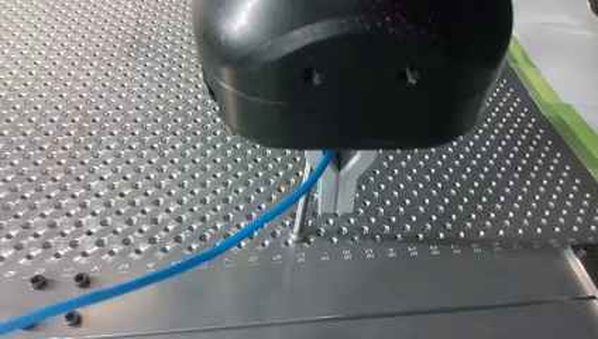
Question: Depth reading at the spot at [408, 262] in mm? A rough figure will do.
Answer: 367 mm

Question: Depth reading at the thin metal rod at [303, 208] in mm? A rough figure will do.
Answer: 346 mm

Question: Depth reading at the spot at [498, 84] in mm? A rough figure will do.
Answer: 570 mm

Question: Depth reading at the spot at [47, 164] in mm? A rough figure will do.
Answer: 393 mm

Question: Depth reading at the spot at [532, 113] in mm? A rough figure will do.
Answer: 535 mm

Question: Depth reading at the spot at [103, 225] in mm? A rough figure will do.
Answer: 360 mm

